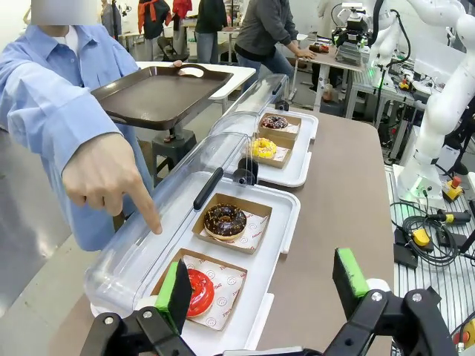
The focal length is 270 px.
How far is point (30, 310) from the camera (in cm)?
109.4
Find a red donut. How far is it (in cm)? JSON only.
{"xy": [202, 285], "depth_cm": 44.7}
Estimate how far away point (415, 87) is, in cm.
189.9
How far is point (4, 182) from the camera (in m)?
1.98
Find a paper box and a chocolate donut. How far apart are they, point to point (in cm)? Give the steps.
Paper box: pixel (257, 213), depth ≈ 61.8 cm
Chocolate donut: pixel (225, 220), depth ≈ 57.6 cm
Offset in the image plane ≈ 7.4 cm
Depth offset = 61.8 − 57.6 = 4.2 cm
Straight-line distance = √(offset in the image plane² + depth offset²) = √(7.4² + 4.2²) = 8.5 cm
